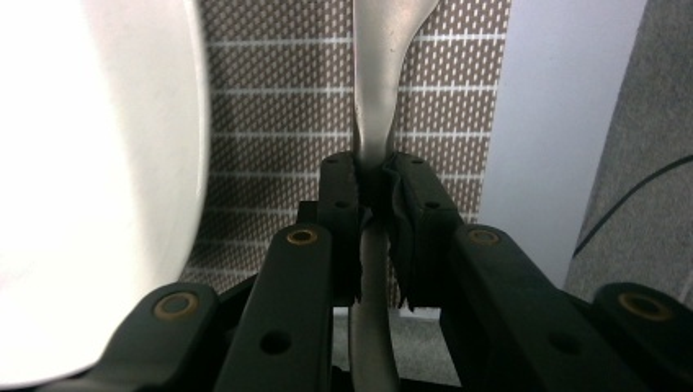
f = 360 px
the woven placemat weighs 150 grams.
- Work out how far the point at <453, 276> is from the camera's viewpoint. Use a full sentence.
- From the lens, the point at <453, 276> is about 7.5 cm away.
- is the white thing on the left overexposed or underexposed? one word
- overexposed
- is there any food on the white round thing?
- no, none in view
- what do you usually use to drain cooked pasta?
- a colander
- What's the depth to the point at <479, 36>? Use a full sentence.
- Relative to the camera, the point at <479, 36> sits at a depth of 9.3 cm.
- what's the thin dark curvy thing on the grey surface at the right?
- a cable
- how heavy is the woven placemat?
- 150 grams
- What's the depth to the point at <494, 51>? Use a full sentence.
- The point at <494, 51> appears at a camera distance of 9.4 cm.
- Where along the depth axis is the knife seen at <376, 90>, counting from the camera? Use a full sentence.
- The z-distance from the camera to the knife seen at <376, 90> is 9.2 cm.
